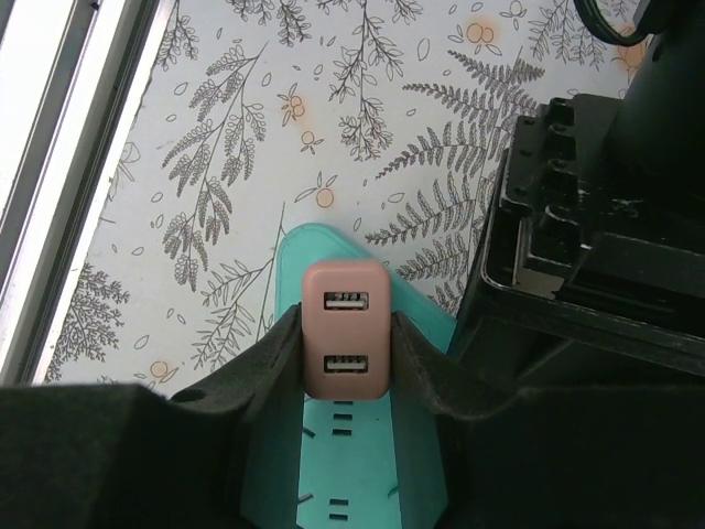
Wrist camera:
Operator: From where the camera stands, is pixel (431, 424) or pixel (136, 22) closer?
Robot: Pixel (431, 424)
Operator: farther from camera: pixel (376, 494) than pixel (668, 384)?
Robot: Yep
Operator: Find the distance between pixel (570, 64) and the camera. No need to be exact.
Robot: 21 centimetres
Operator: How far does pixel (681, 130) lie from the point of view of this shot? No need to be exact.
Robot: 9 centimetres
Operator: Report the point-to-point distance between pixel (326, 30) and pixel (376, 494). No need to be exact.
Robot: 20 centimetres
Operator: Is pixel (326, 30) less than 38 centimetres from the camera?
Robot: Yep
